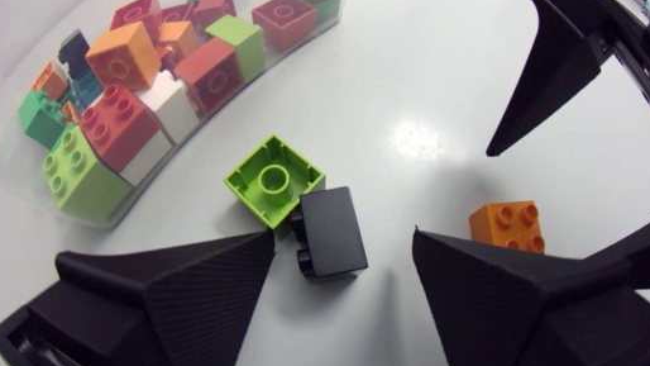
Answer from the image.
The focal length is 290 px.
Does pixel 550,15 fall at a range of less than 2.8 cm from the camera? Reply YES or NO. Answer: NO.
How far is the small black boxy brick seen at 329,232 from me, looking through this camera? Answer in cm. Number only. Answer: 10.0
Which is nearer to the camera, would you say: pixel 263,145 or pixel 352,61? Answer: pixel 263,145
